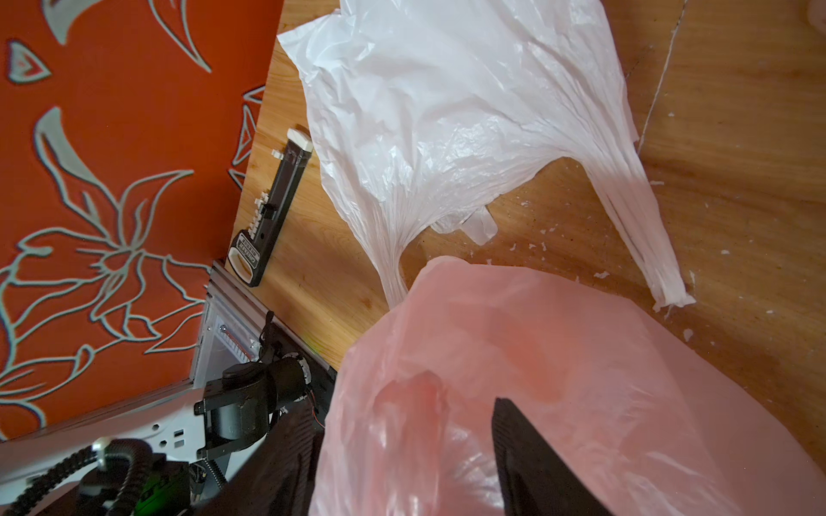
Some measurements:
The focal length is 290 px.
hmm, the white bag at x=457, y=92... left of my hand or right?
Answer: Easy: right.
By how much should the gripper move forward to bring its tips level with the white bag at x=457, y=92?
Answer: About 11.8in.
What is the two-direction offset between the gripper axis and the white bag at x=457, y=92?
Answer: Move the gripper 2.2in right and 3.6in up.
